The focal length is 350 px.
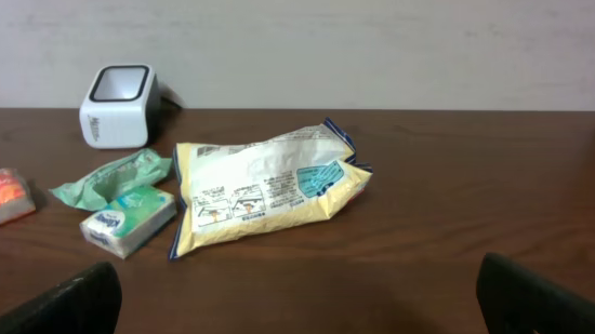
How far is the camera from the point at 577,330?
65 mm

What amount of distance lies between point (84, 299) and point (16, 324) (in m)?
0.01

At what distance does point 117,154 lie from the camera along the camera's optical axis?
47.4cm

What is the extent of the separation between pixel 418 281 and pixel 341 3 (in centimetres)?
40.4

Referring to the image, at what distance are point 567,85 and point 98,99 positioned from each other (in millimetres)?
723

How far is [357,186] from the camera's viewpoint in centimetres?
34.8

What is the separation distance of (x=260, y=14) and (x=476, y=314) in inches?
18.40

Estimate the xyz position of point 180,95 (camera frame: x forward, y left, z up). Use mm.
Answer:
(592, 200, 122)

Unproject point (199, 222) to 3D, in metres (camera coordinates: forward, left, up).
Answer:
(0.309, 0.086, -0.049)

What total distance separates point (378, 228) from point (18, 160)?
0.47 meters

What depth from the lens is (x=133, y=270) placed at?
30.3 cm

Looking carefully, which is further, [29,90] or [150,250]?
[29,90]

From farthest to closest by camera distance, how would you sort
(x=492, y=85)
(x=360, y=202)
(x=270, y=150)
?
(x=492, y=85), (x=360, y=202), (x=270, y=150)

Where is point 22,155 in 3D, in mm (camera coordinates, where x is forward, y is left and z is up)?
(471, 378, 16)

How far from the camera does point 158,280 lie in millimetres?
294

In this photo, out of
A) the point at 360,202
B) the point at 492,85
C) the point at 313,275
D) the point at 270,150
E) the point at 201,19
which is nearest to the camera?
the point at 313,275

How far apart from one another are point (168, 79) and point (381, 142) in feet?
1.18

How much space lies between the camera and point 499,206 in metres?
0.38

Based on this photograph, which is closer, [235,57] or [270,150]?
[270,150]

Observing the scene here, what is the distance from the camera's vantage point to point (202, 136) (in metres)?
0.52

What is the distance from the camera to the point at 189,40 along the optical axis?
0.54 m

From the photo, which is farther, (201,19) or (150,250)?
(201,19)

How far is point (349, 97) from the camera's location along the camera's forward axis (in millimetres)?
593
